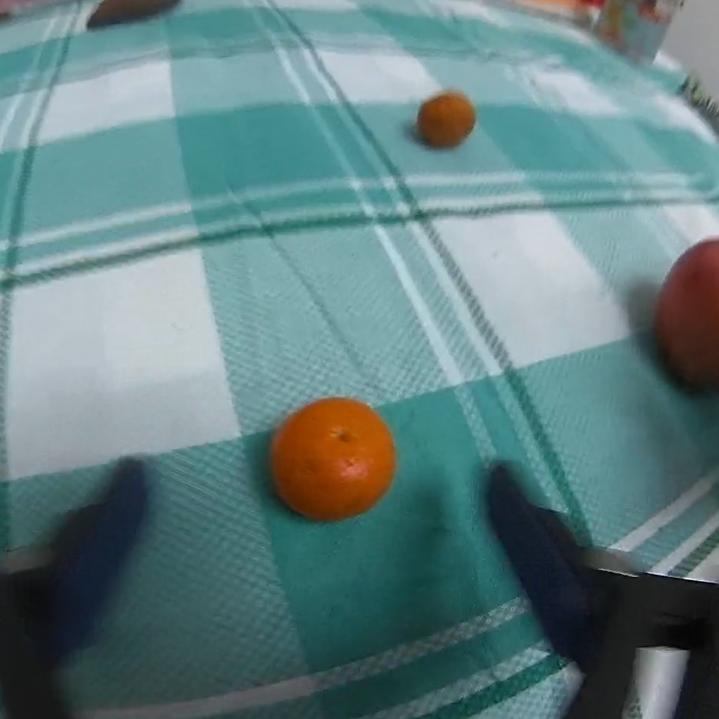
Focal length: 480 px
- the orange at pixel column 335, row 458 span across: 31 mm
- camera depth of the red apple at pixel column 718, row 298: 136 mm
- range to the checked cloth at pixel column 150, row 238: 177 mm
